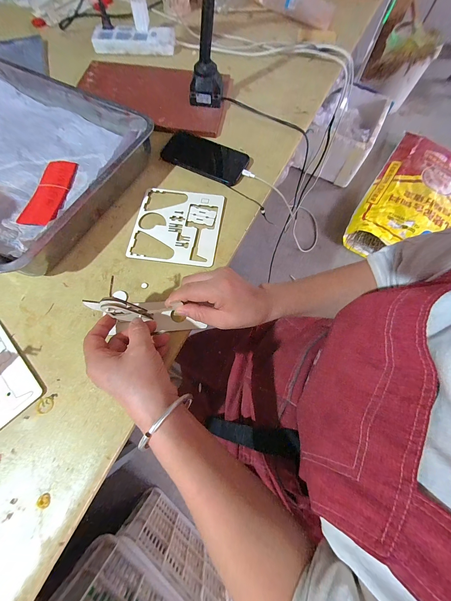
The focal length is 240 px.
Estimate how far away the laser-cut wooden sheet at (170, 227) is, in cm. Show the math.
Edge pixels: (135, 222), (219, 232)
Actual size ≈ 14.3 cm
Apparent size = √((219 - 135)² + (232 - 222)²) = 85 px
Distance from the camera = focal length · actual size / apparent size = 240 · 14.3 / 85 = 40.4 cm
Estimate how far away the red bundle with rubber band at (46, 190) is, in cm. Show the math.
Edge pixels: (68, 161), (32, 225)
Actual size ≈ 12.9 cm
Apparent size = √((68 - 32)² + (225 - 161)²) = 73 px
Distance from the camera = focal length · actual size / apparent size = 240 · 12.9 / 73 = 42.4 cm
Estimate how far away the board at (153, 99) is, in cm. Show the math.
Edge pixels: (78, 82), (228, 108)
Actual size ≈ 32.5 cm
Apparent size = √((228 - 78)² + (108 - 82)²) = 152 px
Distance from the camera = focal length · actual size / apparent size = 240 · 32.5 / 152 = 51.3 cm
